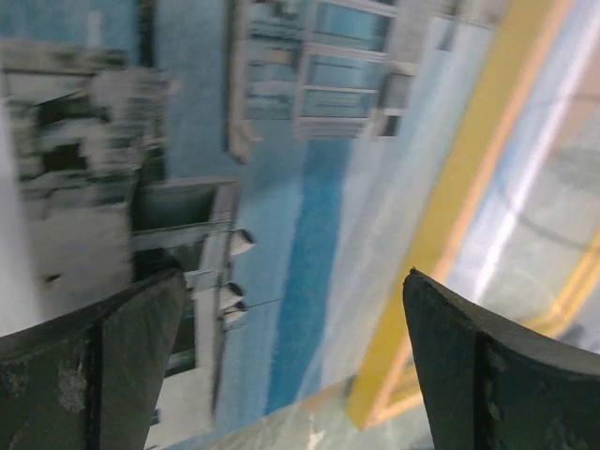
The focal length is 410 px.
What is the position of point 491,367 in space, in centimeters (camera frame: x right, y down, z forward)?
(3.8, 2.8, 7.8)

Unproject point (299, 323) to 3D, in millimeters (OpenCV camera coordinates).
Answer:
(0, 51, 209)

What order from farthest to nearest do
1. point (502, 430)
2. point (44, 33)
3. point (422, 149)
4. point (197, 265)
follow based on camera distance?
point (422, 149) → point (197, 265) → point (44, 33) → point (502, 430)

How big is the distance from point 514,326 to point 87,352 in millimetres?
93

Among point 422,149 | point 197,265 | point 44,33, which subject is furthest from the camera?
point 422,149

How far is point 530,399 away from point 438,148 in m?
0.156

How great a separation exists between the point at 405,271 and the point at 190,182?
14.1 centimetres

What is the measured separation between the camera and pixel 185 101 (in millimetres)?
127

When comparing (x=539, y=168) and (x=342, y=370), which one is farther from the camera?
(x=539, y=168)

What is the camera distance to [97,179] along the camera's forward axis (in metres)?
0.125

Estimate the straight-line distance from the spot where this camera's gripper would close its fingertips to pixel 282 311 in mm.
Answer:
55

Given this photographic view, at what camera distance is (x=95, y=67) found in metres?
0.111

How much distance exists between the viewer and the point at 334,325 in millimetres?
227

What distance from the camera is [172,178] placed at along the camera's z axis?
0.449 ft

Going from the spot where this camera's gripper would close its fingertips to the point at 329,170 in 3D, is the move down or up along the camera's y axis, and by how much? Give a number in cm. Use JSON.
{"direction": "up", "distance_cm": 4.1}

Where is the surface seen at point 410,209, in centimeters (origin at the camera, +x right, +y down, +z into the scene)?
(5.8, -0.8, 21.3)

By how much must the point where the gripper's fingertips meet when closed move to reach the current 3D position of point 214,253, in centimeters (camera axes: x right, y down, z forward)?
(-3.0, -0.7, 1.2)

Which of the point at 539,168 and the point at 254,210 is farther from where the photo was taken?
the point at 539,168

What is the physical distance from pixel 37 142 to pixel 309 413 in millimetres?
229

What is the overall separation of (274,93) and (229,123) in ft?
0.062

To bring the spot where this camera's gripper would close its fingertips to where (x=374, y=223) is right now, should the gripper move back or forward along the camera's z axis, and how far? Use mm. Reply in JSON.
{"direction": "forward", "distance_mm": 54}

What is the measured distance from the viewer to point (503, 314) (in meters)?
0.380

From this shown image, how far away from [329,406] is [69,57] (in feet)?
0.833

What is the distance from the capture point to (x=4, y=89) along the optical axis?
10.2cm

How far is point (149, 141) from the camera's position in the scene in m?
0.127

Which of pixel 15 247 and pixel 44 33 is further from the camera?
pixel 15 247

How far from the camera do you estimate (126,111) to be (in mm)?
119
